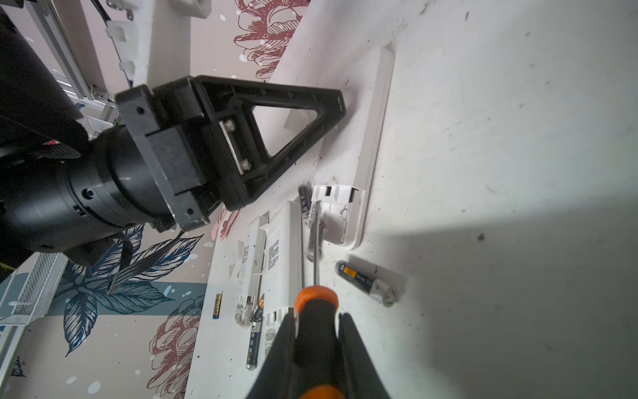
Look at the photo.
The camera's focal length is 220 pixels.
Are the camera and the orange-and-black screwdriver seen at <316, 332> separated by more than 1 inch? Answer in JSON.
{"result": true}
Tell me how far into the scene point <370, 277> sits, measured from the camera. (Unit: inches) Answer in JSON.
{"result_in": 4.7}
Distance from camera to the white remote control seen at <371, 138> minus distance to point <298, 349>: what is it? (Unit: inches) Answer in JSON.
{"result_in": 2.6}
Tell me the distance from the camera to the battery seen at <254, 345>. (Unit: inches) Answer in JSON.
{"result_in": 9.4}
